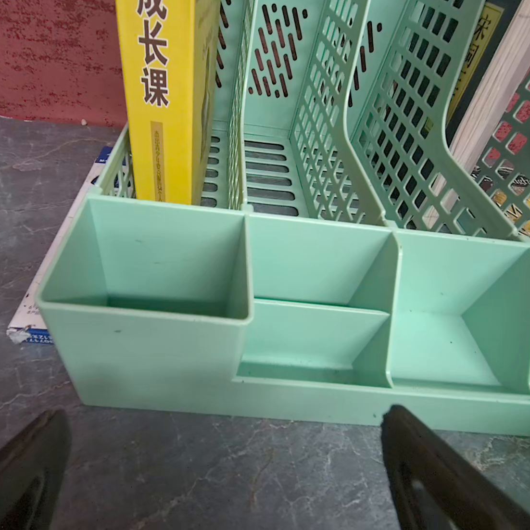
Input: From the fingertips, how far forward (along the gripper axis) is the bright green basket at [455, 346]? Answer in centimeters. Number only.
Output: 9.2
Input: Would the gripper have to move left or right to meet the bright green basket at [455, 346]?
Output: right
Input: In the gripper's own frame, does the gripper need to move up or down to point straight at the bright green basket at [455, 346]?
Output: down
